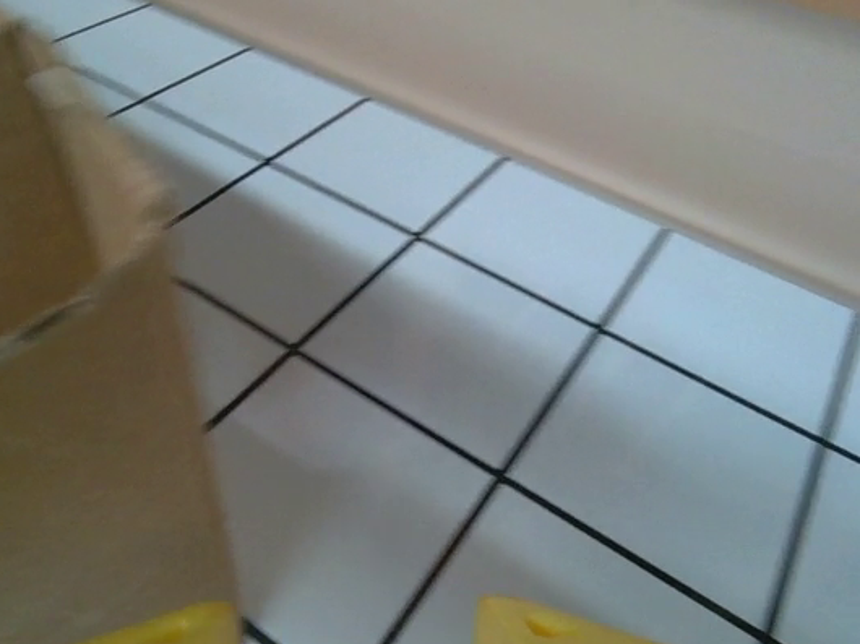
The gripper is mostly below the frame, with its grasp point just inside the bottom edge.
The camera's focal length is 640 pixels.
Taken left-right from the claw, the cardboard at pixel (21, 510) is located 4.7 centimetres to the left.
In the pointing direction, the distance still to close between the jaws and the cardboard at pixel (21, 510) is 0.5 centimetres.
